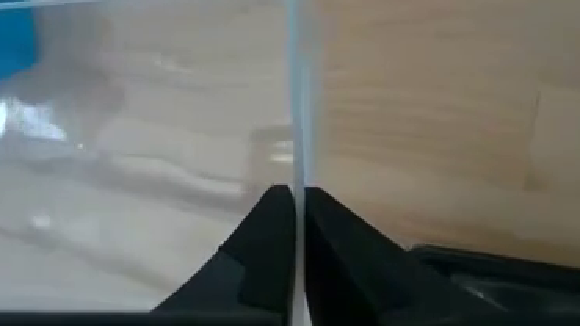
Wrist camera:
Prompt: Compute the norm of the vector from the point at column 419, row 224 to the point at column 218, row 218. Answer in meters.
Response: 0.107

Prompt: The point at column 397, row 2 — depth? Answer in meters.
Response: 0.260

Prompt: How far back from the lens is the point at column 458, row 204? Answer in meters.
Response: 0.246

Prompt: Roughly how far is the point at column 397, row 2 from the point at column 91, row 110 in the actual scene? Answer in meters.
Response: 0.198

Prompt: quick check: the point at column 276, row 226 or the point at column 199, row 190 closer to cam?
Response: point at column 276, row 226

